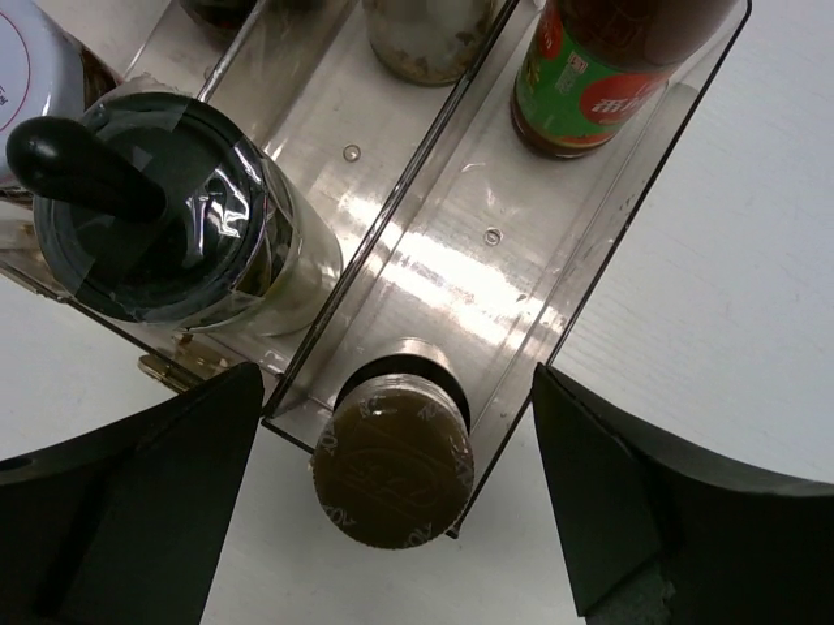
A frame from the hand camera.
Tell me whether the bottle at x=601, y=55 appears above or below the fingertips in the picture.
above
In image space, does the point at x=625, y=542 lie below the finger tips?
yes
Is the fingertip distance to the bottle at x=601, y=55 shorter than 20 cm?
yes
